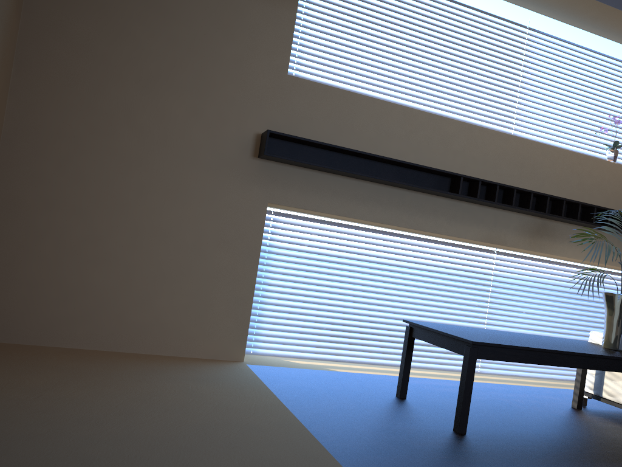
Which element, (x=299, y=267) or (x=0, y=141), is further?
(x=299, y=267)

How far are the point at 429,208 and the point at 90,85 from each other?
3.18 meters

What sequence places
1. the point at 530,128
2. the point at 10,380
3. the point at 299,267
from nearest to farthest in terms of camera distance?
the point at 10,380 → the point at 299,267 → the point at 530,128

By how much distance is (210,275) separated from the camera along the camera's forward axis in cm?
455

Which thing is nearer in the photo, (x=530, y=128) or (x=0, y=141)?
(x=0, y=141)

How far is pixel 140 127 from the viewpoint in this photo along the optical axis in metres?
4.33

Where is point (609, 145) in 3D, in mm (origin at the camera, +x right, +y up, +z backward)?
(3574, 1228, -6447)

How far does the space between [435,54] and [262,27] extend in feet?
6.51

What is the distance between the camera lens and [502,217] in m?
5.53

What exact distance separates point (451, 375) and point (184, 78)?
12.6 ft

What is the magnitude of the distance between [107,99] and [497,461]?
148 inches

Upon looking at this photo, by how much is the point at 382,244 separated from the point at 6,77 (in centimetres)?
354

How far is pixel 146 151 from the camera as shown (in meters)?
4.35

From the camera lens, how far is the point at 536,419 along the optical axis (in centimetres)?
416

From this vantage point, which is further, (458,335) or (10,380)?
(458,335)

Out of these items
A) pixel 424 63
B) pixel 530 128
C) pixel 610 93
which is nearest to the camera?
pixel 424 63

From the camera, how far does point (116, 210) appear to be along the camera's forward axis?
14.1 feet

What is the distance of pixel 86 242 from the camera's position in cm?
422

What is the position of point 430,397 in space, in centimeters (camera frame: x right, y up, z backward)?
(97, -122, -438)

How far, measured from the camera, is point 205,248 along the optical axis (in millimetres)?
4530

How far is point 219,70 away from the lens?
453 cm

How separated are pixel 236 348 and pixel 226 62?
95.7 inches

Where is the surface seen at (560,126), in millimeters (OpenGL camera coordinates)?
(2873, 1396, -6189)
